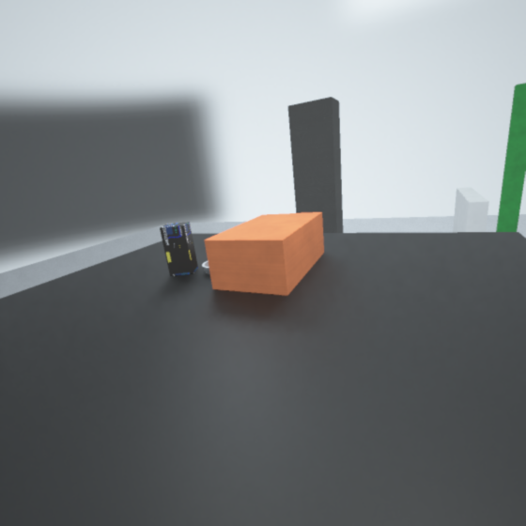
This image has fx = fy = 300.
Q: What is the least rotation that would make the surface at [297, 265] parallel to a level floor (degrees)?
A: 90
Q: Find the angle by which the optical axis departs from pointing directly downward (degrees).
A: 72
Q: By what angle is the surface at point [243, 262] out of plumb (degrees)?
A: 0
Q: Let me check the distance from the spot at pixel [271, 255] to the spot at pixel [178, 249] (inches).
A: 9
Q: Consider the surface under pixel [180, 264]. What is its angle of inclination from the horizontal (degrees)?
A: 90
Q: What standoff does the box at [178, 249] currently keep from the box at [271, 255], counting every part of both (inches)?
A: 3
